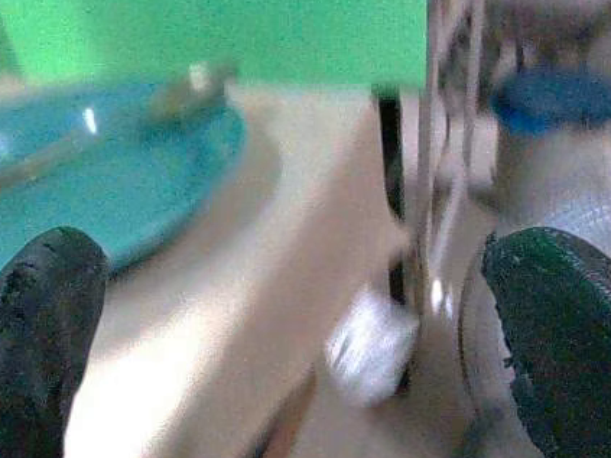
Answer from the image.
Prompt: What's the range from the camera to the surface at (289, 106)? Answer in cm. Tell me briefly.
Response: The range from the camera to the surface at (289, 106) is 40.7cm.

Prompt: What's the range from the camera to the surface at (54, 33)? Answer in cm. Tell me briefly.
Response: The range from the camera to the surface at (54, 33) is 49.1cm.

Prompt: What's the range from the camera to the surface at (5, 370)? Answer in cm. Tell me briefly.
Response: The range from the camera to the surface at (5, 370) is 6.5cm.

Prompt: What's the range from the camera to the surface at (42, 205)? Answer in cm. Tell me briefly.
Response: The range from the camera to the surface at (42, 205) is 32.0cm.

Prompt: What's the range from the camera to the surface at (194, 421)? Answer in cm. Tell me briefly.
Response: The range from the camera to the surface at (194, 421) is 23.1cm.

